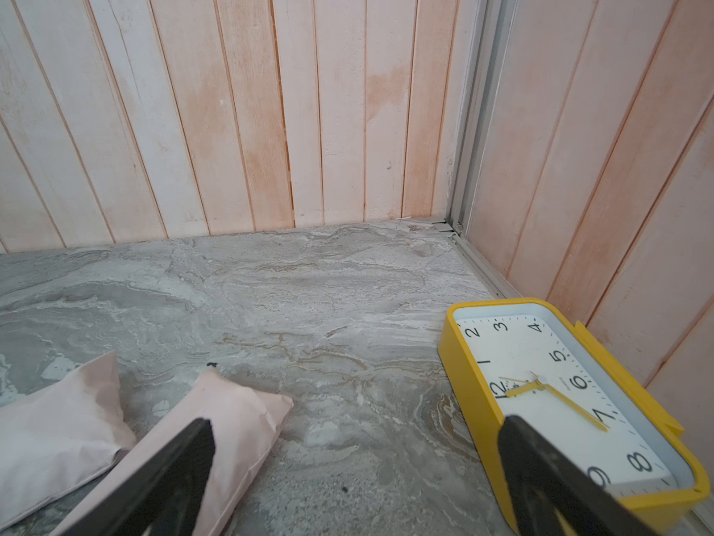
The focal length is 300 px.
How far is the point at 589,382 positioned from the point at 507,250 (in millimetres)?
237

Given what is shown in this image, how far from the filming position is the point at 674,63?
0.718 ft

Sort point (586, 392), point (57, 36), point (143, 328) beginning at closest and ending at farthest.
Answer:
point (586, 392) → point (143, 328) → point (57, 36)

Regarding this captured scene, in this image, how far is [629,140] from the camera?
253mm

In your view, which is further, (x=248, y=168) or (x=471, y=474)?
(x=248, y=168)

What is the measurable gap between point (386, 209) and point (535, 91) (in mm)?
243

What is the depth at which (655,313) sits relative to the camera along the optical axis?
0.24 metres

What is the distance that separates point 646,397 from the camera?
0.659 feet

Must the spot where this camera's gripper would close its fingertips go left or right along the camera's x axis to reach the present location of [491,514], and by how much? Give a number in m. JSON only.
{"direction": "right", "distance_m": 0.079}

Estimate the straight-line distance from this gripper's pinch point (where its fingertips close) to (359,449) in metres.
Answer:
0.13

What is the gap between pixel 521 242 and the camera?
0.39 m

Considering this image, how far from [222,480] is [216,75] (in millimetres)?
415

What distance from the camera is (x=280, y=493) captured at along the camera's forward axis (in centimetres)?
18.7

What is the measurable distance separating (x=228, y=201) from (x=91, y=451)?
340mm

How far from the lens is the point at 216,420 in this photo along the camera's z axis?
17.7cm

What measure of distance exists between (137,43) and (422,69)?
356 mm

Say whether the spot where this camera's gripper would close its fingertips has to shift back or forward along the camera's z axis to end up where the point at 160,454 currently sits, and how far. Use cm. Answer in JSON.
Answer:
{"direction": "back", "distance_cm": 1.8}

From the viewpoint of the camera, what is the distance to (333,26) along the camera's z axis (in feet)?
1.23

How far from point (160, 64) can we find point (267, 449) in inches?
16.87

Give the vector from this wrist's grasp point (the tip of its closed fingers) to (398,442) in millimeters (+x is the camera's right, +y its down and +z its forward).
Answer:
(28, 65, 117)

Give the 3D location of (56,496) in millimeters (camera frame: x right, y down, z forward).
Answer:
(-178, 127, 181)

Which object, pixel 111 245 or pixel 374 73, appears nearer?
pixel 374 73

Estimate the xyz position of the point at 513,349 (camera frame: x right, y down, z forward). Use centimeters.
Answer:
(11.9, 5.8, 22.6)

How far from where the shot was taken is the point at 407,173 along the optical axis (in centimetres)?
47.3

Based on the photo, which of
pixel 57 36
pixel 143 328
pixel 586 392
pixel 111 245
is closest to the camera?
pixel 586 392

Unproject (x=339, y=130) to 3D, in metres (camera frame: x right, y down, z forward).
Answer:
(-0.026, -0.186, 0.431)

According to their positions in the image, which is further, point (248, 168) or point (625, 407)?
point (248, 168)
